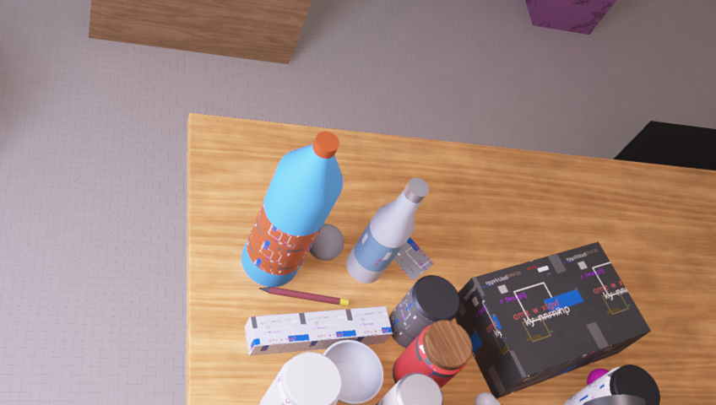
Operator: Estimate, in the real 3D scene, the distance from the bowl at pixel [356, 371] to the ball at pixel [328, 243]. [metres] No need to be exact.
Robot: 0.2 m.
Operator: What's the depth to the bowl at pixel [356, 371], in metres? No need to be exact.
Robot: 1.2 m.
Operator: If I'm looking through this camera, how far away is the ball at pixel [328, 243], in metres? No need to be exact.
Robot: 1.2 m.
Operator: Tell me the distance between the camera and the bottle at pixel [386, 234]. [metres] No need to be exact.
Robot: 1.2 m.
Operator: How far do you reckon the jar at pixel [436, 353] is from the point at [613, 300], in metres? No need to be exact.
Robot: 0.4 m.
Operator: how far between the point at [634, 376] and the bottle at pixel [386, 234]
[metres] No need to be exact.
Robot: 0.4 m.
Operator: Looking at this photo, would you say the point at [59, 89] is nearer to the camera than the jar at pixel [436, 353]? Return a boolean.
Robot: False
